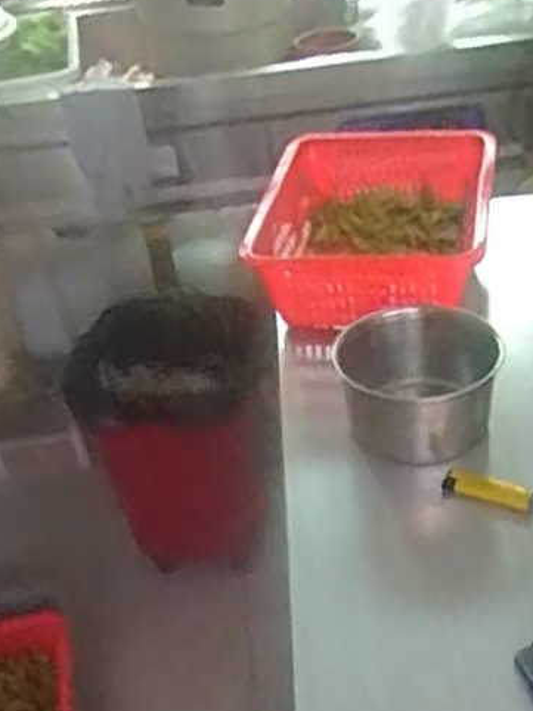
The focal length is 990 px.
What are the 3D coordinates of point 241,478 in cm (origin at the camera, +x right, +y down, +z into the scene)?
(-4.7, 23.4, 186.3)

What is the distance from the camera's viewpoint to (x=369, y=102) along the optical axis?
1668 mm

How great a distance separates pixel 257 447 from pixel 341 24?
828 millimetres

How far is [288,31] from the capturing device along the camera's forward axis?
70.67 inches

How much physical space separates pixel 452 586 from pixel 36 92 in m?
1.282

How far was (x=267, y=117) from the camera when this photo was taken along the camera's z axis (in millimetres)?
1602

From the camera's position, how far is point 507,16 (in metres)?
1.839

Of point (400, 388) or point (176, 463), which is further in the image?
point (176, 463)

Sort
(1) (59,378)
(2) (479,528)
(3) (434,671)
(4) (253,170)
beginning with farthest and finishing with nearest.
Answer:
(1) (59,378) > (4) (253,170) > (2) (479,528) > (3) (434,671)

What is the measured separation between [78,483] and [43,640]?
0.426 m

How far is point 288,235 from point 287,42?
2.473 ft

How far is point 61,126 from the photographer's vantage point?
1.577m

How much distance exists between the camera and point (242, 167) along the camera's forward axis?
1672mm

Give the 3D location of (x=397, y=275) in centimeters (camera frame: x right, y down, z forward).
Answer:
(13.1, -7.8, 99.5)

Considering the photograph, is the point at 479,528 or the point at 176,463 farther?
the point at 176,463

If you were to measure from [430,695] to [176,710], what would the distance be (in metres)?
0.991

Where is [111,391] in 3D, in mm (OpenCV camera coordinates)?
(-288, 70, 1870)

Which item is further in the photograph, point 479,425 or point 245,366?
point 245,366

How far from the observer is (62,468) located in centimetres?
194.9

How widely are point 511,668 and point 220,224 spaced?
1254 millimetres

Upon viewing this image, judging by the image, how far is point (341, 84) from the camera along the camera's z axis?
161.2 cm

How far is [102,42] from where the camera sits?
1.836 metres

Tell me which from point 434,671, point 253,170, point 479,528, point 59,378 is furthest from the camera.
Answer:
point 59,378
